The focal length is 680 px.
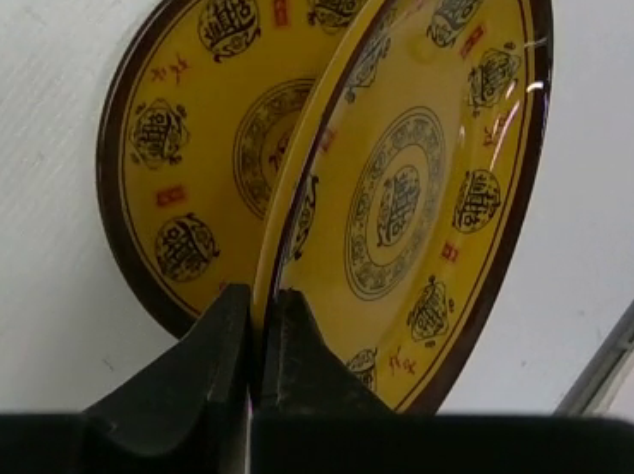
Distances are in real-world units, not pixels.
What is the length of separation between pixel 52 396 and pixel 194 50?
130 mm

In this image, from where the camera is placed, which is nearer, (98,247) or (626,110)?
(98,247)

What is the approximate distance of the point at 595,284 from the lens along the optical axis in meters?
0.331

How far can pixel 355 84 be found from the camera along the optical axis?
0.158 meters

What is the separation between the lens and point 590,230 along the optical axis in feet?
1.054

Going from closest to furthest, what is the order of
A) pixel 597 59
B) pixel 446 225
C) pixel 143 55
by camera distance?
1. pixel 143 55
2. pixel 446 225
3. pixel 597 59

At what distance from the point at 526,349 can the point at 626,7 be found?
161 mm

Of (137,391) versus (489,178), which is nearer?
(137,391)

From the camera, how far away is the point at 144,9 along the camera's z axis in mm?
218

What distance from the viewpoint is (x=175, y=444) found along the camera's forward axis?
6.2 centimetres

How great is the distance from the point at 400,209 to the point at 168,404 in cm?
12.5

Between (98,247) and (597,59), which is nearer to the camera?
(98,247)

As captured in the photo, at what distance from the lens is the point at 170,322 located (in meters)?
0.230

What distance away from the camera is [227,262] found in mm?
237

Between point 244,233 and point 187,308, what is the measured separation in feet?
0.108

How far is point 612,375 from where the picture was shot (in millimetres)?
349

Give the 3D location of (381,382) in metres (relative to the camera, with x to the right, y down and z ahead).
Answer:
(0.020, 0.046, 0.212)

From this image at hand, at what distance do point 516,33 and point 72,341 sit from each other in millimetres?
178

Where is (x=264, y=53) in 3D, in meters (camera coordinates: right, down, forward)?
(-0.018, -0.062, 0.227)

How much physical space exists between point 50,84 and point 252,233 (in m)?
0.084

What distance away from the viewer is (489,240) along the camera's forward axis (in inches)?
9.15

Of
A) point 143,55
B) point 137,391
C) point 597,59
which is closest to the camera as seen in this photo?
point 137,391

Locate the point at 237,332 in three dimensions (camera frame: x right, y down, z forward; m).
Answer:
(-0.013, 0.016, 0.111)
